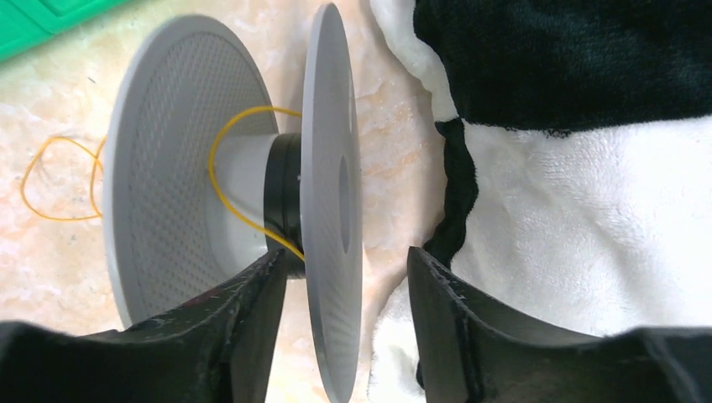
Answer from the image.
<question>Which of these two is further from the camera: the spot at pixel (576, 286), the spot at pixel (447, 194)?</question>
<answer>the spot at pixel (447, 194)</answer>
<question>I'm trying to figure out if the spot at pixel (614, 35) or the spot at pixel (497, 75) is closer to the camera. Which?</question>
<answer>the spot at pixel (614, 35)</answer>
<question>How far is the spot at pixel (682, 309) from me, looking through this camera?</question>
<answer>128 millimeters</answer>
<question>Find the real distance, not the image one, between the spot at pixel (447, 194) and the spot at pixel (682, 309).</question>
<answer>164 millimeters</answer>
<question>camera to the spot at pixel (304, 306) distance pls</question>
<answer>328 millimeters</answer>
<question>Checking: how far is the spot at pixel (663, 214) from my camera right now?</question>
<answer>122 millimeters</answer>
